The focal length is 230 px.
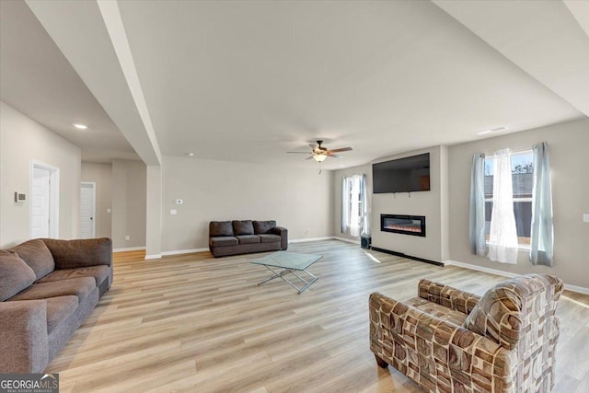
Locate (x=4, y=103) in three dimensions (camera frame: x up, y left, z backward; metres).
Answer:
(1.16, 3.64, -2.88)

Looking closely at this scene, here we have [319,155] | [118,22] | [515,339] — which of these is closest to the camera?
[515,339]

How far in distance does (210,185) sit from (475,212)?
6.41 m

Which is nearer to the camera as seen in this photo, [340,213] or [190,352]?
[190,352]

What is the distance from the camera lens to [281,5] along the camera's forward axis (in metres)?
1.46

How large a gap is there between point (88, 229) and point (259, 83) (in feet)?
24.5

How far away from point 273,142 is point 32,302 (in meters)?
3.87

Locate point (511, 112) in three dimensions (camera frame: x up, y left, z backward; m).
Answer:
(1.16, -2.99, -3.17)

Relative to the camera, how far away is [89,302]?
2.66 meters

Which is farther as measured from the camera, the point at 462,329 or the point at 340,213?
the point at 340,213

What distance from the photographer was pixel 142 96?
260 cm

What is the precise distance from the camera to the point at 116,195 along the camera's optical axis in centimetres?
647

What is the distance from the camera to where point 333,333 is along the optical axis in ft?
7.93

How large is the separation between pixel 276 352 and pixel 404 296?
215 cm

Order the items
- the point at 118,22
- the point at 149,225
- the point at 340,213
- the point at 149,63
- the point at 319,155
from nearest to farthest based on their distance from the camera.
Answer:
the point at 118,22 < the point at 149,63 < the point at 319,155 < the point at 149,225 < the point at 340,213

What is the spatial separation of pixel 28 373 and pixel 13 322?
386 millimetres

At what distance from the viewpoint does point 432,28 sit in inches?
65.4

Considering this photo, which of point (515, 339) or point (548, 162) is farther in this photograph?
point (548, 162)

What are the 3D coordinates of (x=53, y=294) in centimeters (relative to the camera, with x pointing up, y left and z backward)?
(-97, 238, -227)

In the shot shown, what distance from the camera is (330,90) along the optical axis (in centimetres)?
258

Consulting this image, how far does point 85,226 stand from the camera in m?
6.74

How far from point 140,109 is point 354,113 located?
2.65 metres

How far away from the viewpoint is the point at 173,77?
2.32 meters
